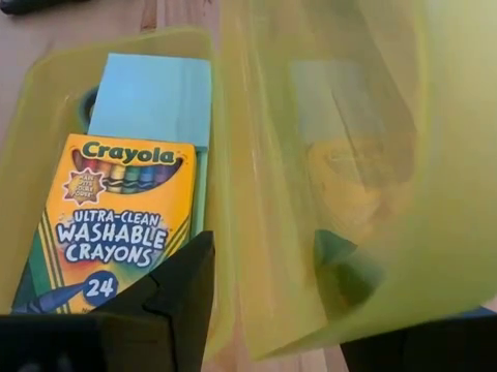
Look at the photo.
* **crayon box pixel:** (113, 221)
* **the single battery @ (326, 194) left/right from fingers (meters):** no single battery in this image
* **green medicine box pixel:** can't see any green medicine box
